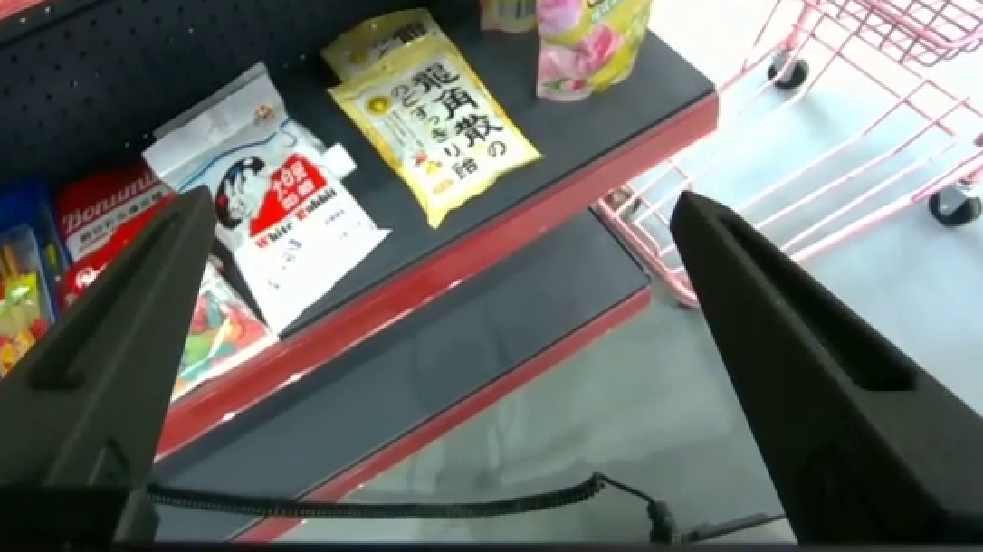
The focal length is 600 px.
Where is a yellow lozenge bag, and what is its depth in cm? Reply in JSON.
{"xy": [417, 102], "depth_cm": 61.0}
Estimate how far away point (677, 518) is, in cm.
90.2
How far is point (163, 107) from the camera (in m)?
0.638
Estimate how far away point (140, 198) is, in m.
0.591
